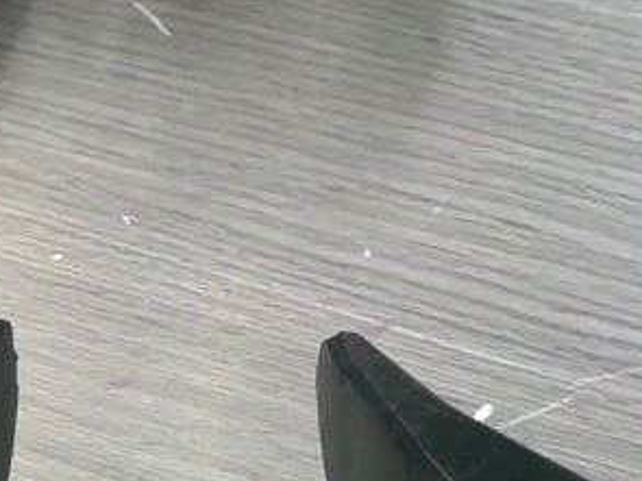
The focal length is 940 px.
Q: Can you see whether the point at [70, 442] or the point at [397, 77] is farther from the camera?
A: point at [70, 442]
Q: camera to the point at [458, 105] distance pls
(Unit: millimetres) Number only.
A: 193
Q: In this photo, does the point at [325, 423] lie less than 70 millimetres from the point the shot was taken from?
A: No
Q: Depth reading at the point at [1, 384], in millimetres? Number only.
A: 131
